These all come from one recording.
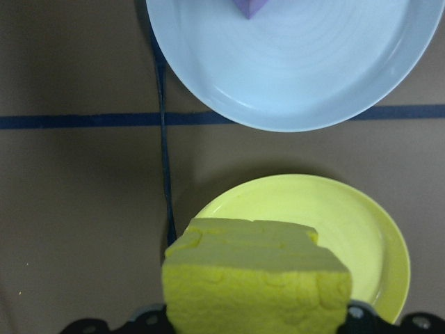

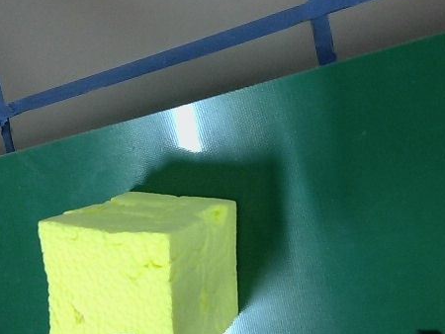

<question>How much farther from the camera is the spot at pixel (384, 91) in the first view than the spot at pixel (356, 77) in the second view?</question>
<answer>3.2 cm</answer>
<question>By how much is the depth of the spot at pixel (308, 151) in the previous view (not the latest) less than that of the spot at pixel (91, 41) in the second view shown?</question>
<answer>6.4 cm</answer>
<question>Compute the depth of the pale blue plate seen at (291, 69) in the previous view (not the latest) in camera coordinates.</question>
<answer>about 22.9 cm</answer>
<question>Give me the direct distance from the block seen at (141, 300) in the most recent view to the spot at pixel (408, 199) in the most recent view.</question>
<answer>about 11.4 cm</answer>
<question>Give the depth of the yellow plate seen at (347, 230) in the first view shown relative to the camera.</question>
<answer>about 26.3 cm</answer>
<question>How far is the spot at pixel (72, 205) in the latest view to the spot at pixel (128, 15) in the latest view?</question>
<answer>about 13.2 cm</answer>
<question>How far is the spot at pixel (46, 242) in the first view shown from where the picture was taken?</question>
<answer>about 28.3 cm</answer>
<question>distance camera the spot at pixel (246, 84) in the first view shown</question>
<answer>about 23.2 cm</answer>
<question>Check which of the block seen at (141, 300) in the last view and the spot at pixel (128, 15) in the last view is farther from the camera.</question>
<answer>the spot at pixel (128, 15) in the last view</answer>
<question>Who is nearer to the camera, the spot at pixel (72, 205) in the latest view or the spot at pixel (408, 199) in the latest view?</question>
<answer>the spot at pixel (408, 199) in the latest view</answer>
